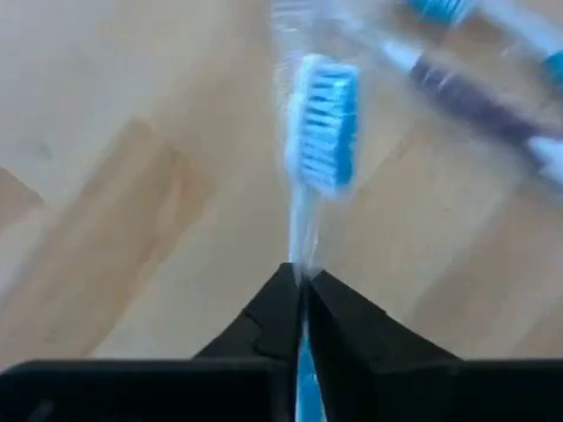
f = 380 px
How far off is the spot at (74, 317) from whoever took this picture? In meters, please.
0.164m

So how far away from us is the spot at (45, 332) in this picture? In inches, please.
6.4in

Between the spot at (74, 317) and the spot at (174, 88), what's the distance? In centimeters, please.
11.0cm

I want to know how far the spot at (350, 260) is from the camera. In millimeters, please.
174mm

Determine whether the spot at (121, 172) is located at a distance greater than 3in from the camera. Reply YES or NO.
YES

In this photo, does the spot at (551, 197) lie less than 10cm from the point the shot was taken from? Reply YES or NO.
NO

